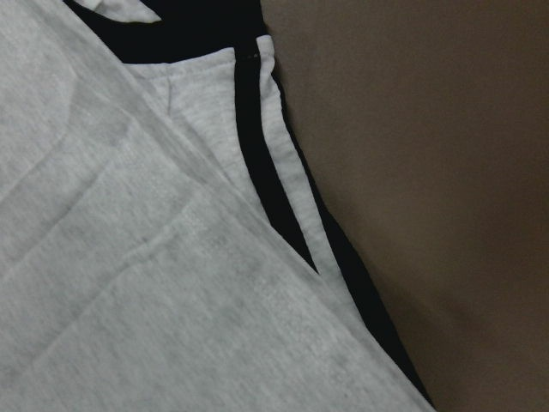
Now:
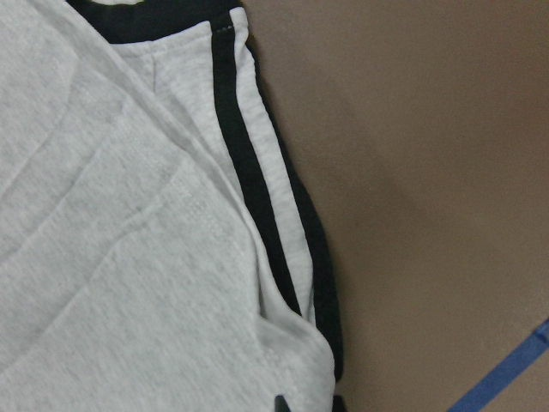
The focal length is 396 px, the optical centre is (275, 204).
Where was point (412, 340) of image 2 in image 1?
out of view
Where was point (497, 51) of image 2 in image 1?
out of view
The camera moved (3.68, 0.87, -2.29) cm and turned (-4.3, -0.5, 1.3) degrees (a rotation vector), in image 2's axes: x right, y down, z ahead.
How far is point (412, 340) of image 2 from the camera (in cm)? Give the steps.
Same point in image 1: out of view, so can't triangulate
Estimated depth ≈ 18.7 cm
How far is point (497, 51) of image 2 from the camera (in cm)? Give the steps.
Same point in image 1: out of view, so can't triangulate
Estimated depth ≈ 18.3 cm
